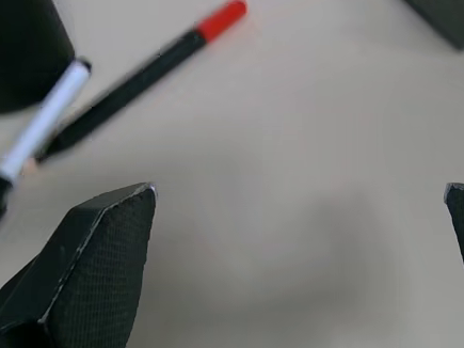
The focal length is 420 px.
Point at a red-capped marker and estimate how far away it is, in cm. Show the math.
Pixel: (233, 11)
Edge pixels: (36, 160), (244, 2)
Size in the image = √((244 − 36)² + (160 − 2)²) = 261 px
Physical size ≈ 13.1 cm
Distance from the camera = focal length × physical size ÷ size in the image = 420 × 13.1 ÷ 261 = 21.1 cm
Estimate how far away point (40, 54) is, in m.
0.19
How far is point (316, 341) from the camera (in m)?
0.11
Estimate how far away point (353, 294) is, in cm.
11.9
